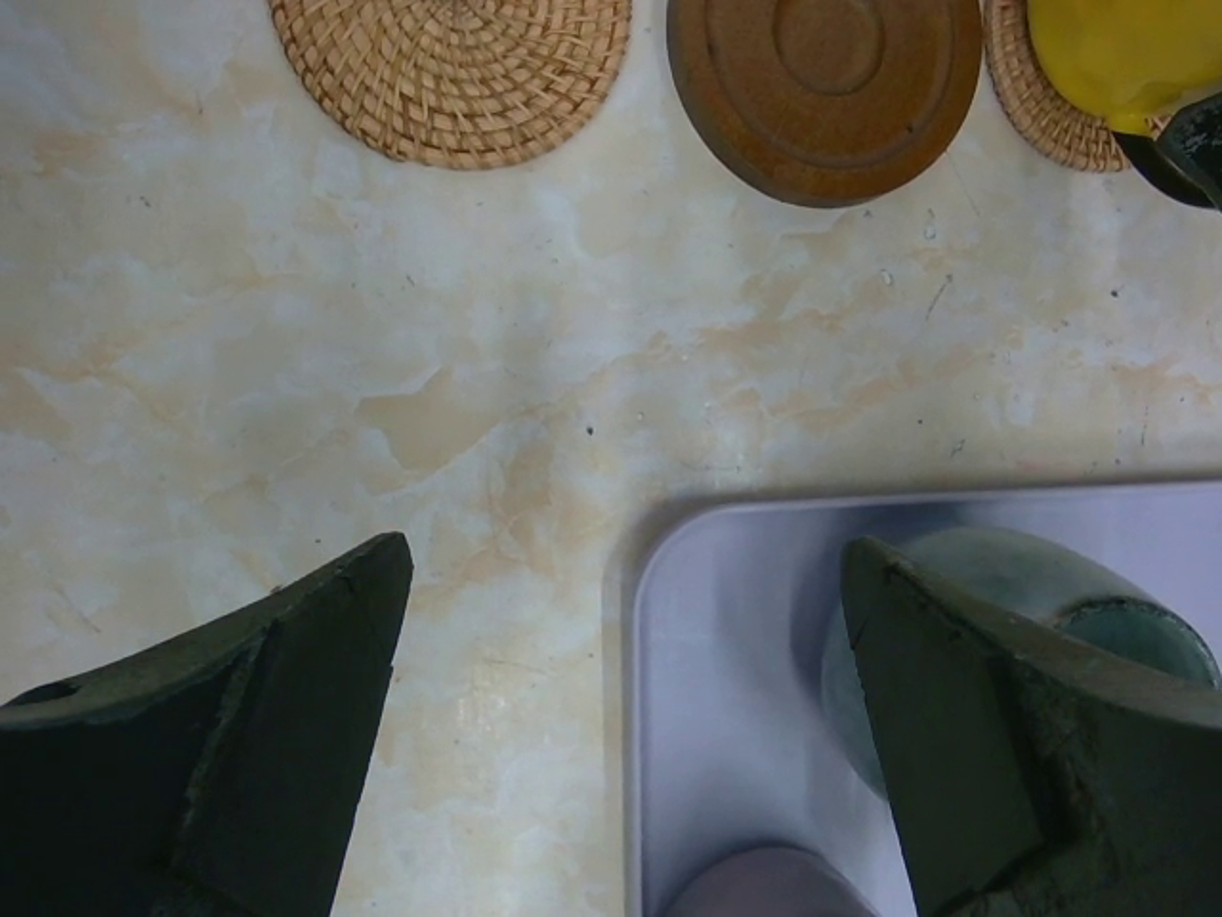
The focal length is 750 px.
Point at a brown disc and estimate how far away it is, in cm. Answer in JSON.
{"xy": [825, 100], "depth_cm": 24.3}
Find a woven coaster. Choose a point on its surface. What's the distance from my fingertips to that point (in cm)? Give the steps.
Where the fingertips would meet: pixel (625, 556), depth ≈ 14.9 cm
Woven coaster: pixel (455, 85), depth ≈ 22.1 cm
Forward = object depth − fingertip depth = 22.1 − 14.9 = 7.2 cm
Right of the fingertips ≈ -5.0 cm
Down from the fingertips ≈ -13.1 cm
Total distance = √(forward² + right² + down²) = √(7.2² + (-5.0)² + (-13.1)²) = 15.8 cm
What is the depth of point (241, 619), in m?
0.101
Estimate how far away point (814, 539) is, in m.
0.261
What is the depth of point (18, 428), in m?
0.207
